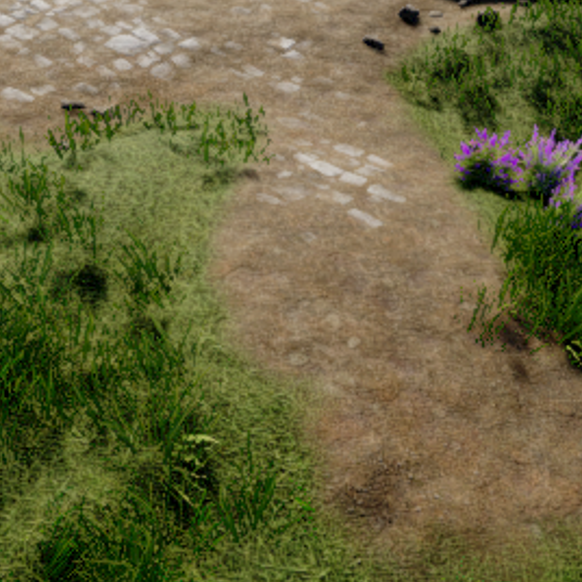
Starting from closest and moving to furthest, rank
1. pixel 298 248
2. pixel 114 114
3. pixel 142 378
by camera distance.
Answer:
1. pixel 142 378
2. pixel 298 248
3. pixel 114 114

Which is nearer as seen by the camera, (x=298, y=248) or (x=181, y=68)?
(x=298, y=248)

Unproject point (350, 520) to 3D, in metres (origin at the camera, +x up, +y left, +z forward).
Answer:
(-1.25, -0.33, 3.84)

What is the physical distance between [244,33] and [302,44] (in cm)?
81

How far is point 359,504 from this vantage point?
3.89 meters

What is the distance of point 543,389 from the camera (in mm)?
4692

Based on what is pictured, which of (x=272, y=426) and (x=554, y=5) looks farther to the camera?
(x=554, y=5)

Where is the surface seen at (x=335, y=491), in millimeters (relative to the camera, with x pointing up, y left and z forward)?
(-1121, -251, 3930)

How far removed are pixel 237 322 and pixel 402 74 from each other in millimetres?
5639

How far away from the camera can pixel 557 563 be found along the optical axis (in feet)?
12.7

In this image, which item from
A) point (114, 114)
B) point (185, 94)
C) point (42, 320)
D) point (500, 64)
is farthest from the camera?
point (500, 64)

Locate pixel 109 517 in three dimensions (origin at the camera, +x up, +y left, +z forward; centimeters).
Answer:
(-110, 89, 343)

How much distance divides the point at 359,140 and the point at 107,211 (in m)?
3.12

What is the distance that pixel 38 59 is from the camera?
337 inches

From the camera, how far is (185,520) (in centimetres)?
372

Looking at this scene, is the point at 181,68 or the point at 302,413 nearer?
the point at 302,413

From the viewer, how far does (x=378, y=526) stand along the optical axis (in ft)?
12.6

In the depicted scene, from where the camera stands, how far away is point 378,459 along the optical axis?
4090 mm

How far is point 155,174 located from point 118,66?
3.02 metres

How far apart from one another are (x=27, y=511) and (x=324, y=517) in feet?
5.19

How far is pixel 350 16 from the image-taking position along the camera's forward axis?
9.85 m

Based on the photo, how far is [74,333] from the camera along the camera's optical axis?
187 inches

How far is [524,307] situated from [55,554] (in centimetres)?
364
